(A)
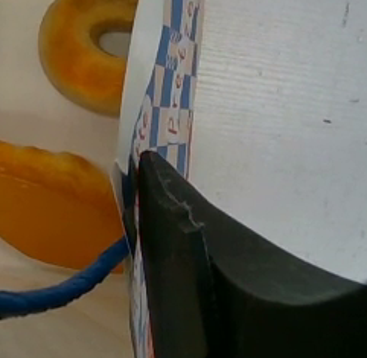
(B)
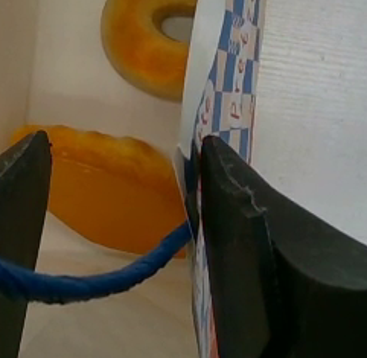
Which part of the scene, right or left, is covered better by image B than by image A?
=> Left.
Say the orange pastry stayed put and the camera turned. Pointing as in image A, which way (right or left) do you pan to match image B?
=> Left.
